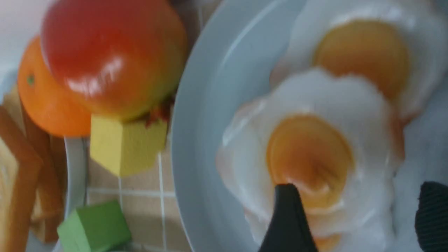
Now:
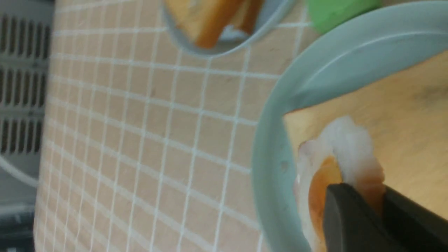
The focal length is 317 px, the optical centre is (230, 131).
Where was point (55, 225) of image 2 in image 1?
out of view
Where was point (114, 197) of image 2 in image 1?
out of view
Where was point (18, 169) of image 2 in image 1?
out of view
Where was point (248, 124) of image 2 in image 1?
out of view
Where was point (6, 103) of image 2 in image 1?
out of view
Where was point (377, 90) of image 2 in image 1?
out of view
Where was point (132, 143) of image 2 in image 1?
out of view
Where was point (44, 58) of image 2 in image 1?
out of view
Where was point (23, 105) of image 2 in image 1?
out of view
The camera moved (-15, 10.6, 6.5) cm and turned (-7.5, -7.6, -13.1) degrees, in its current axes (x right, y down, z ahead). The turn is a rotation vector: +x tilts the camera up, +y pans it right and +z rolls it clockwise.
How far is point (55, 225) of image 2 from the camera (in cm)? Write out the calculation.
Match in image 1: out of view, so can't triangulate
Depth by eye ≈ 58.3 cm
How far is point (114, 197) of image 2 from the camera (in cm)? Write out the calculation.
Match in image 1: out of view, so can't triangulate
Depth by eye ≈ 44.0 cm
